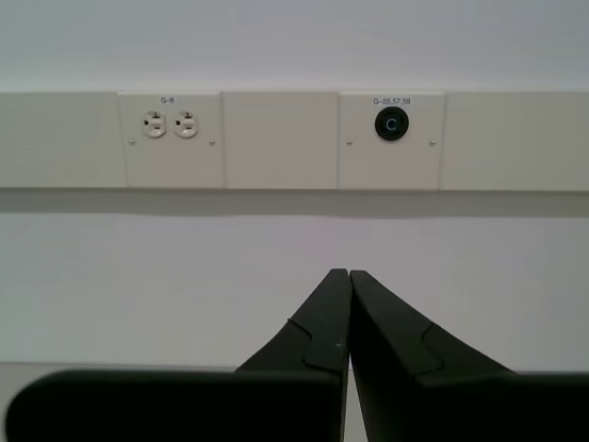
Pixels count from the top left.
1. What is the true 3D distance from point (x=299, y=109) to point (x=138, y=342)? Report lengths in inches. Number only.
15
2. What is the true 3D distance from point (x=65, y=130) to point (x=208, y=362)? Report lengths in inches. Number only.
14
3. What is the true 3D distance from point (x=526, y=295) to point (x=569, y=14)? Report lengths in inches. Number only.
14
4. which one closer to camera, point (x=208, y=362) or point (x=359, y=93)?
point (x=359, y=93)
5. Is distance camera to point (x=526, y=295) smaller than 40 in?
yes
